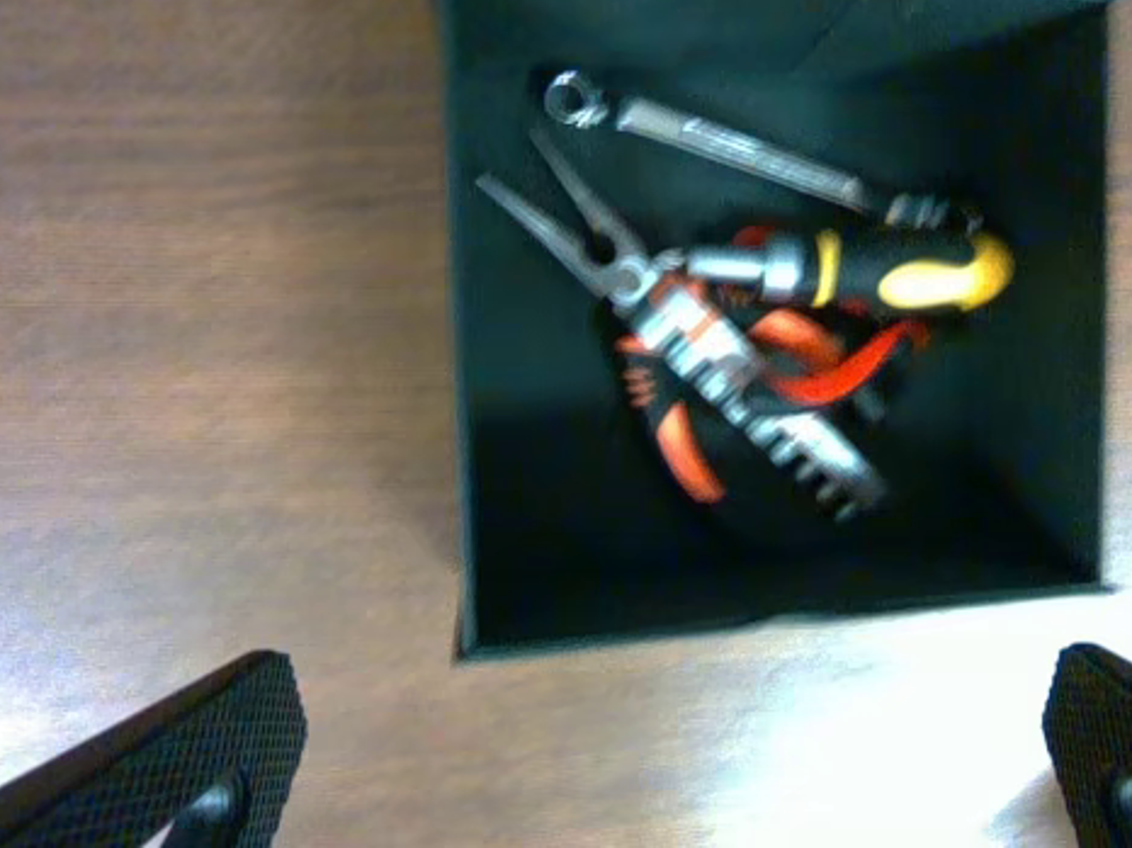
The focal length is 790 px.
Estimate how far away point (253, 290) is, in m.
0.259
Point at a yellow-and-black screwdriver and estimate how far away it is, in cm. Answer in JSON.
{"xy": [885, 268], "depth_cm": 26.2}
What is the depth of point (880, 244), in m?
0.262
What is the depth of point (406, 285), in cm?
26.9
